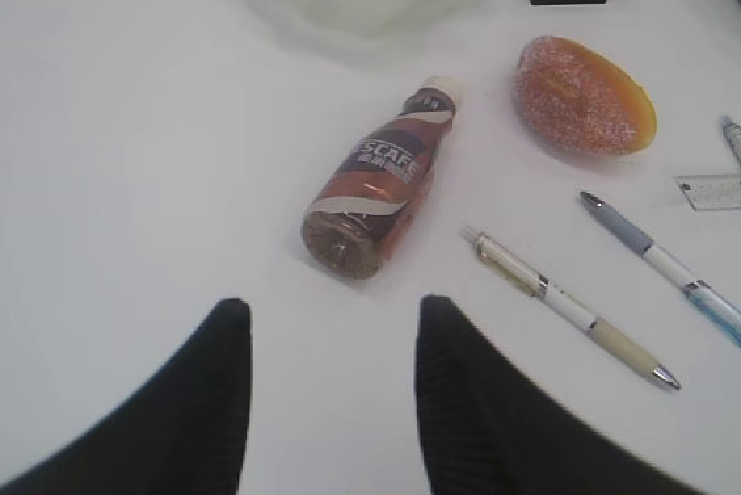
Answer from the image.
How much more forward travel do the fingers need to be level with the bottle cap at <447, 84>? Give it in millimetres. -> Only counting the approach direction, the bottle cap at <447, 84> is forward of the fingertip plane by 360 mm.
Where does the bottle cap at <447, 84> sit laterally compared with the fingertips? Give it in millimetres. -> The lateral shift required before the jaws line up with the bottle cap at <447, 84> is 86 mm to the right.
